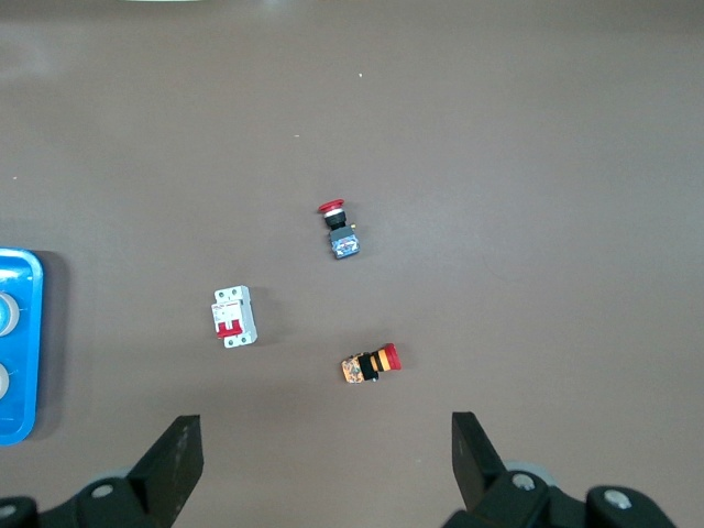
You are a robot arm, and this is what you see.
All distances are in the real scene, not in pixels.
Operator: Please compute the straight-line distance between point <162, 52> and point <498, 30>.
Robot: 19.3 inches
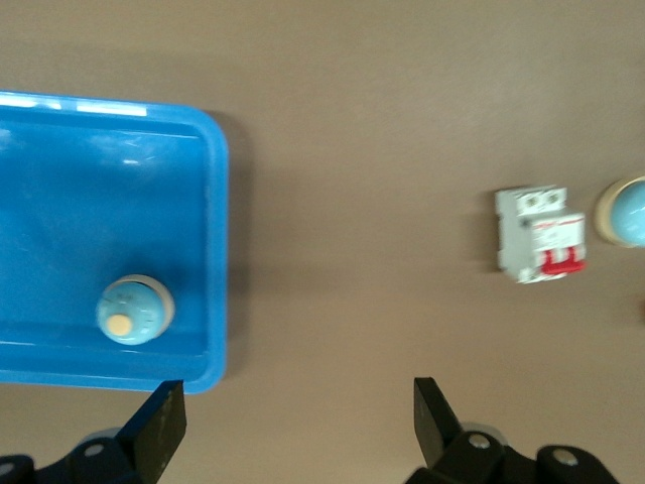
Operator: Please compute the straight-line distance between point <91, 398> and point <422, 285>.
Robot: 14.4 inches
